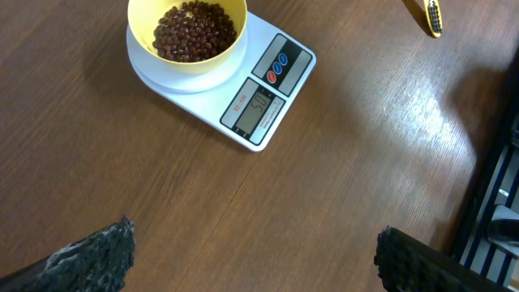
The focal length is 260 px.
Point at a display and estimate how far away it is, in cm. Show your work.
Position in the image: (260, 102)
Opposite edges: (242, 129), (264, 96)
Size in pixels = √((264 - 242)² + (129 - 96)²) = 40 px
Actual size ≈ 4.9 cm
Distance from the camera = focal length × actual size / size in pixels = 260 × 4.9 / 40 = 31.9 cm
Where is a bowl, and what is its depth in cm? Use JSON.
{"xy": [147, 15], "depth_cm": 28.4}
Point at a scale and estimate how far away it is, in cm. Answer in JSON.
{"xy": [238, 96], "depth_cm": 31.7}
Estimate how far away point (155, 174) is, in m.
0.31
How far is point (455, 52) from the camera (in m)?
0.38
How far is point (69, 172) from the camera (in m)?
0.31
